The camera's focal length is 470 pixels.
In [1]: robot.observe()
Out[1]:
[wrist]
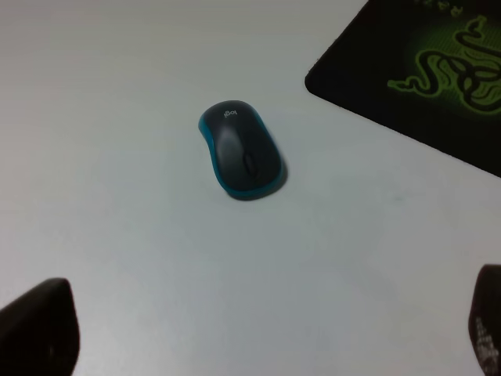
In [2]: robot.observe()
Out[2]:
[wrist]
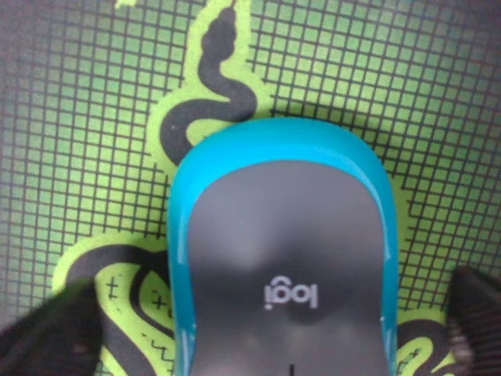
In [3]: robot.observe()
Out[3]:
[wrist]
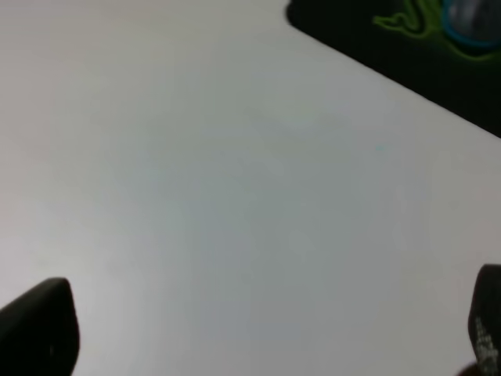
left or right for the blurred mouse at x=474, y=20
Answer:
That's right.
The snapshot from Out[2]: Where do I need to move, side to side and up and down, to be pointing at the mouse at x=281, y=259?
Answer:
Go 0.2 cm to the right and 2.5 cm up.
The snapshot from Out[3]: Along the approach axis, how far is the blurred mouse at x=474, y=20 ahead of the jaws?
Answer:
34.3 cm from the fingertips.
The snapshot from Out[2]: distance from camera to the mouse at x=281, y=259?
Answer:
It's about 9.8 cm away.
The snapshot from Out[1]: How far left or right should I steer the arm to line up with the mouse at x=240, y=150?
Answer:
1.4 cm to the left, roughly.
